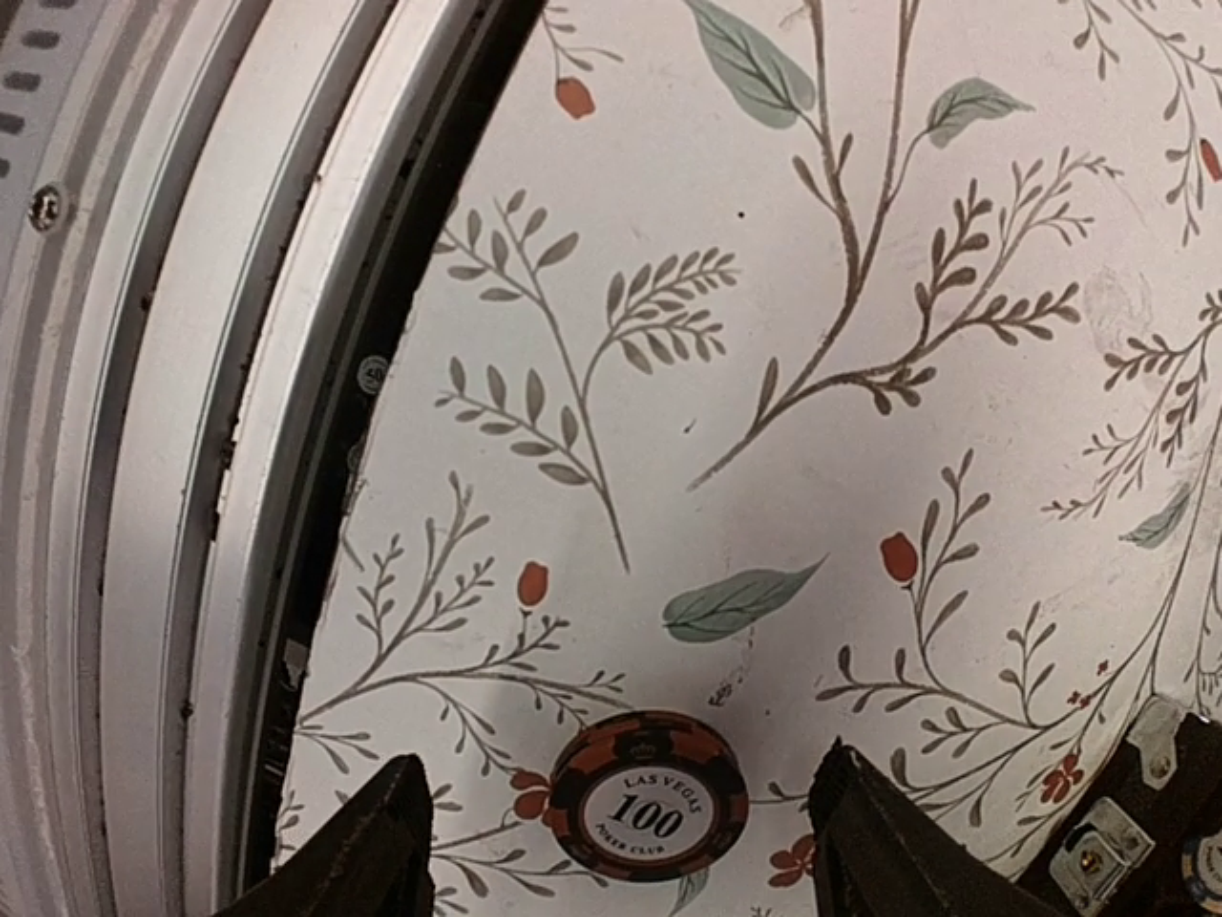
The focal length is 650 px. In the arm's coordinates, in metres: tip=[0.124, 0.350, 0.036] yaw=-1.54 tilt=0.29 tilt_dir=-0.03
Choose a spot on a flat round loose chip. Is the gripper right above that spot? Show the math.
Flat round loose chip: at (650, 793)
Going straight down, the gripper lands at: (620, 716)
Error right in the picture ≈ 0.006 m
Error up in the picture ≈ -0.016 m
Picture right, in the arm's axes = (cos(yaw), sin(yaw)) = (cos(-1.54), sin(-1.54)) = (0.031, -1.000)
Picture up, in the arm's axes = (-sin(yaw), cos(yaw)) = (1.000, 0.031)
Move = error right · picture right + error up · picture up = 0.006 · (0.031, -1.000) + (-0.016) · (1.000, 0.031) = (-0.016, -0.006) m
Goal = tip + move = (0.124, 0.350) + (-0.016, -0.006) = (0.108, 0.344) m
Length of the move = √((-0.016)² + (-0.006)²) = 0.017 m
Lined up (within 0.02 m)? 0.017 < 0.02, so yes
